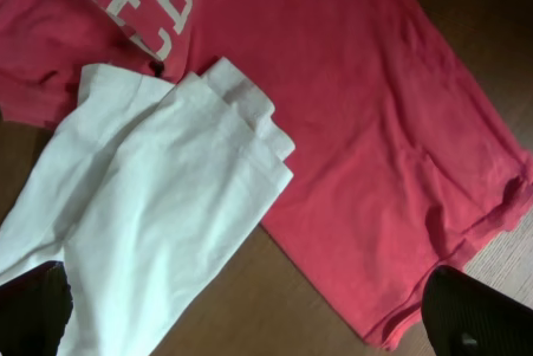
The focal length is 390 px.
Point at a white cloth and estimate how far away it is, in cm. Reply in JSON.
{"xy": [161, 175], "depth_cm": 30.4}
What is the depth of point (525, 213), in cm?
36.1
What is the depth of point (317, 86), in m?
0.337
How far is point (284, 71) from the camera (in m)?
0.333
